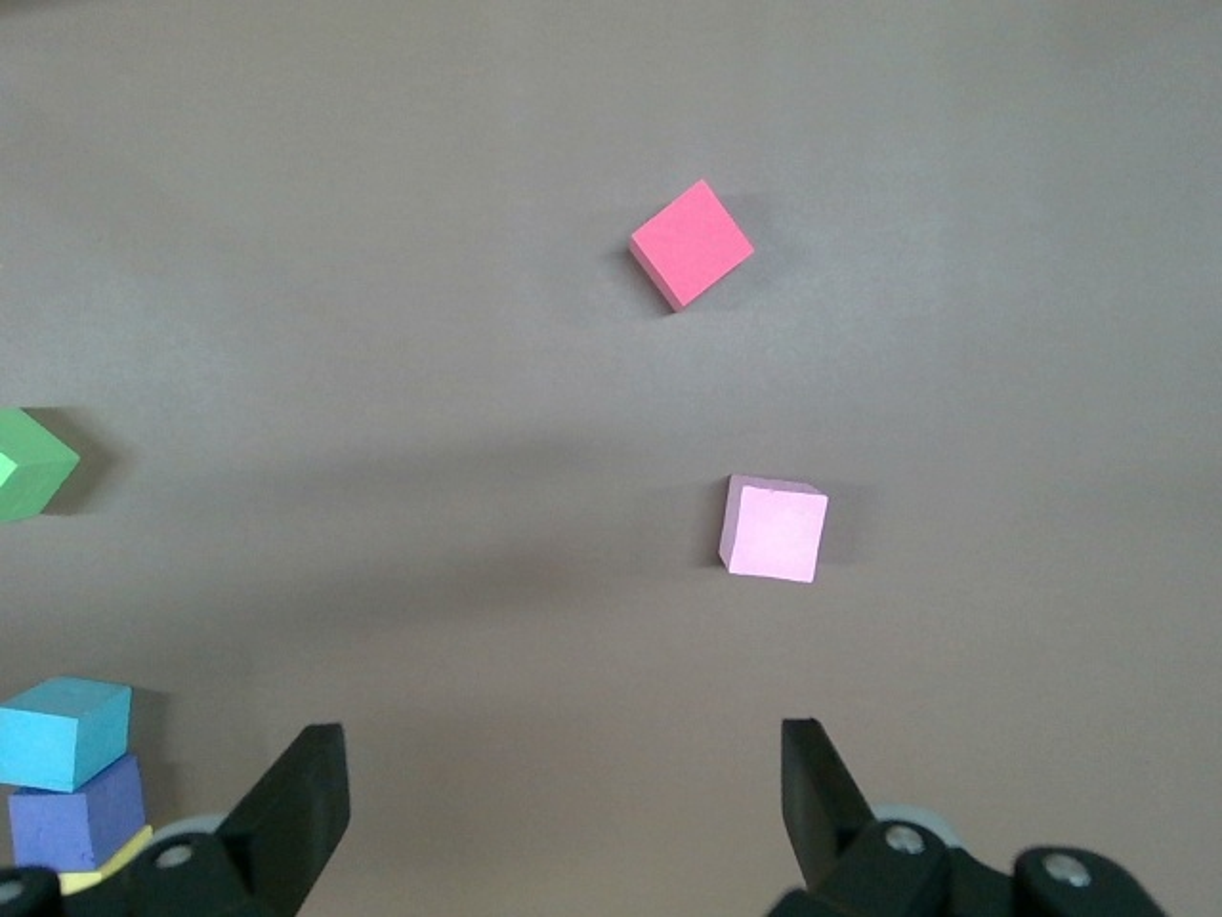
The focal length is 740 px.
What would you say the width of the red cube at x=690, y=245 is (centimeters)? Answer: About 6.7 centimeters, judging by the image.
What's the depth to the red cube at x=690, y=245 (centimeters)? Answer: The red cube at x=690, y=245 sits about 48.7 centimeters away.
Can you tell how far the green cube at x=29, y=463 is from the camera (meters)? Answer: 0.526 meters or so.
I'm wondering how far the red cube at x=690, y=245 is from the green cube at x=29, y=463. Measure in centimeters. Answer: Somewhere around 49.3 centimeters.
